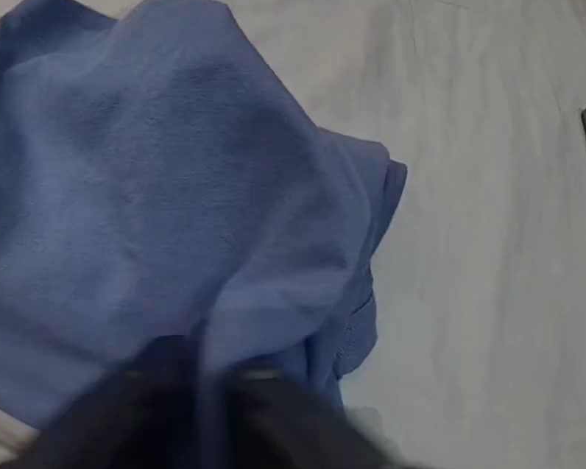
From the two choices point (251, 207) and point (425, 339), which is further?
point (425, 339)

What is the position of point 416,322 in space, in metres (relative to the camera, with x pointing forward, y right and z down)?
(0.173, 0.052, 0.038)

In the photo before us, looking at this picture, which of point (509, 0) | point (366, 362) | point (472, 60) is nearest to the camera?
point (366, 362)

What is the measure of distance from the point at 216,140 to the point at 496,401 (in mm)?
160

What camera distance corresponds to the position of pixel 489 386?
0.17m

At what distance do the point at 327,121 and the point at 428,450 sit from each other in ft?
0.51

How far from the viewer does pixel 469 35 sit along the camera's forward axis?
27.5 centimetres

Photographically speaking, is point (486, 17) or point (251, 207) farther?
point (486, 17)

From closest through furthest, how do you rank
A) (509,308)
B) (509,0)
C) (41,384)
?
(41,384)
(509,308)
(509,0)

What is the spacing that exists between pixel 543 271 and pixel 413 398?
0.332 ft

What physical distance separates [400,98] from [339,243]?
5.16 inches

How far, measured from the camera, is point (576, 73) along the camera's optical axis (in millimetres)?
295

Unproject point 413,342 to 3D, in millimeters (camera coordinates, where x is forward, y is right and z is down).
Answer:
(168, 50, 45)

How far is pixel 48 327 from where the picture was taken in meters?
0.12

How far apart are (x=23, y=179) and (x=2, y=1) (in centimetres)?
16.7

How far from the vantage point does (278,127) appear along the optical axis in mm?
141

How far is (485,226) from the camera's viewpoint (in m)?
0.20

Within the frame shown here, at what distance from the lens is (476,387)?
16.6 centimetres

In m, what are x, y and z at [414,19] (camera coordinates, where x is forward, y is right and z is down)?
(0.267, 0.093, -0.148)

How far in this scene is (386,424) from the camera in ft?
0.50

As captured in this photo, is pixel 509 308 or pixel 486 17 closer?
pixel 509 308

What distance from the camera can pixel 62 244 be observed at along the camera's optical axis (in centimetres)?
12.8

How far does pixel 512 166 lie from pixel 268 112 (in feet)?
0.53
